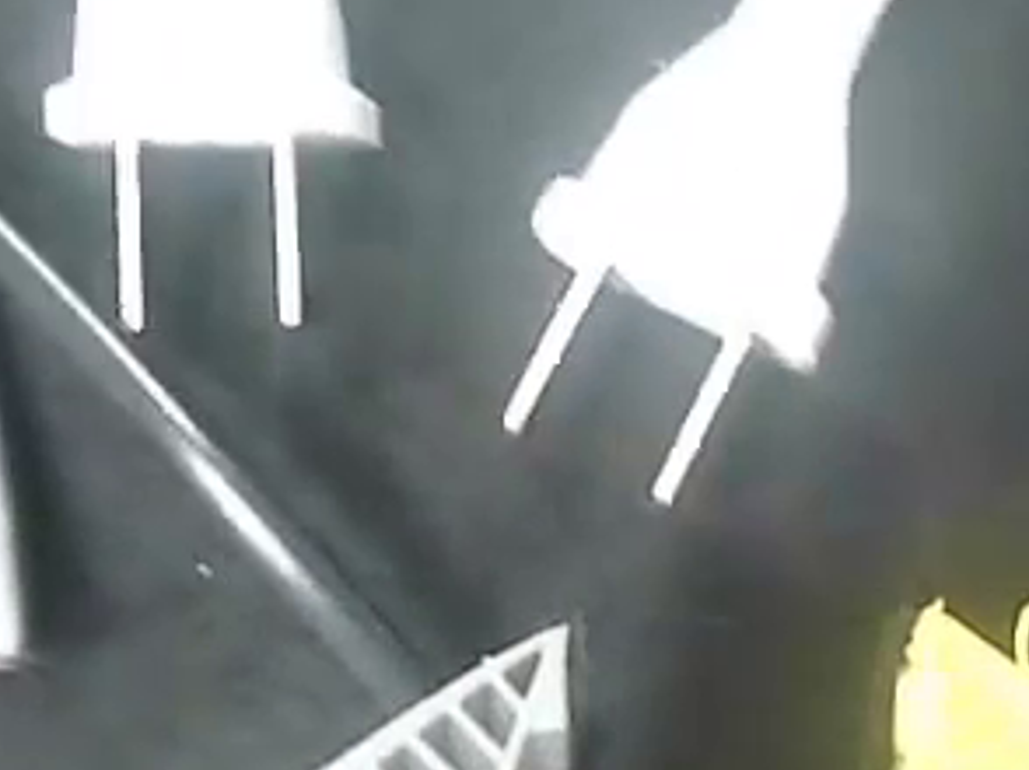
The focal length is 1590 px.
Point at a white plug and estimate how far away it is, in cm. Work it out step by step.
Location: (708, 204)
Endpoints: (605, 137), (845, 201)
Size in the image = √((845 − 605)² + (201 − 137)²) = 248 px
Physical size ≈ 1.9 cm
Depth = focal length × physical size / size in the image = 1590 × 1.9 / 248 = 12.2 cm
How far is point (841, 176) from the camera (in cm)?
12.6
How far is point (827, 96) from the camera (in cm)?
12.4
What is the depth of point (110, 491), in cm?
13.8
